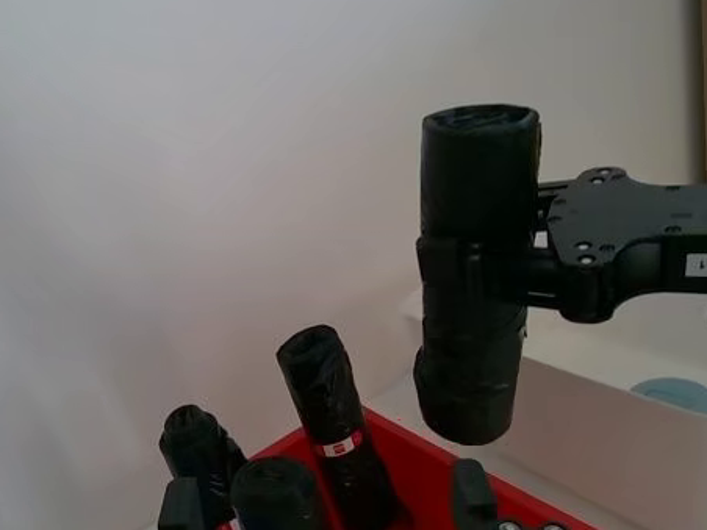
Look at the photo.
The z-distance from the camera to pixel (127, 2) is 17.7 inches.
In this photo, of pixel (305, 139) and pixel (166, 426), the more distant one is pixel (305, 139).
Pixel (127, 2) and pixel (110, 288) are 8.5 inches apart.
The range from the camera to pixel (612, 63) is 29.8 inches.
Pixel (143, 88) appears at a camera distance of 18.3 inches.
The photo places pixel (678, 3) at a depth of 32.0 inches.
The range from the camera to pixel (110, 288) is 18.5 inches.
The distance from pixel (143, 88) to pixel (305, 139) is 5.8 inches.
